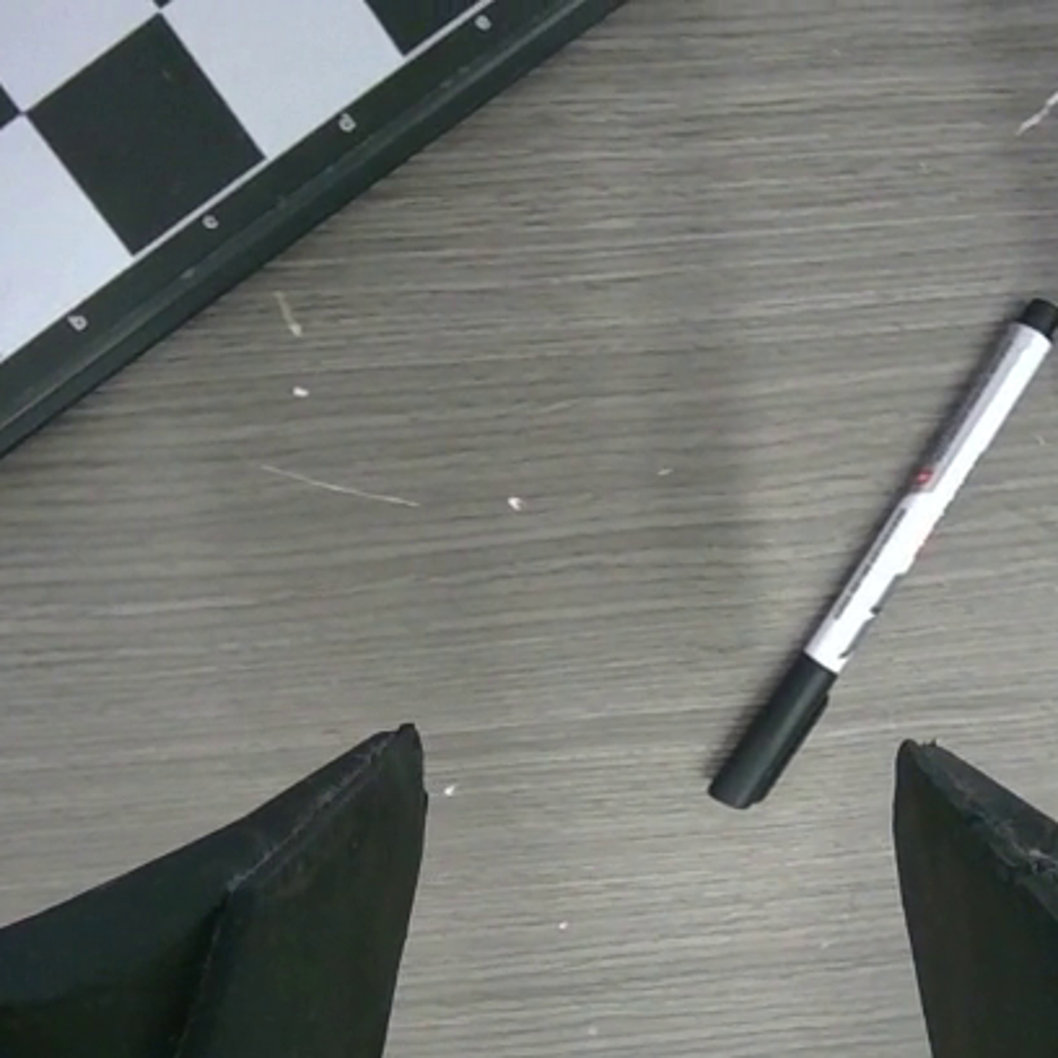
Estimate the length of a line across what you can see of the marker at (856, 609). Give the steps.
Real size ~ 14.0 cm
Endpoints: (729, 804), (1054, 308)
Apparent size = sqrt((1054 - 729)**2 + (804 - 308)**2) = 593 px
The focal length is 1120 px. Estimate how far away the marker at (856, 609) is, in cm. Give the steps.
Distance from the camera = focal length * real size / apparent size = 1120 * 14.0 / 593 = 26.4 cm
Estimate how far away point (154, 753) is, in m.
0.27
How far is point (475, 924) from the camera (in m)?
0.28
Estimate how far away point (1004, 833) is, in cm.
10.7
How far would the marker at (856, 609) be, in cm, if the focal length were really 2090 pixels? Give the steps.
Distance from the camera = focal length * real size / apparent size = 2090 * 14.0 / 593 = 49.3 cm
